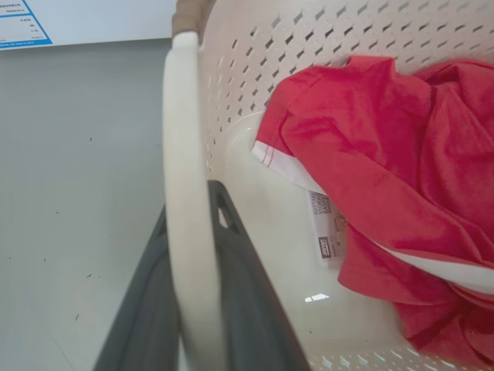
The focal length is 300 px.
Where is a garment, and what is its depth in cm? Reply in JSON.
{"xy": [445, 152], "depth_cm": 19.5}
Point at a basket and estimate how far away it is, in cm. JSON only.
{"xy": [298, 0], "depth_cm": 17.3}
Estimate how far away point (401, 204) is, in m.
0.189
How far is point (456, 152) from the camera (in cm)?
19.2
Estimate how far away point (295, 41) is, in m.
0.202
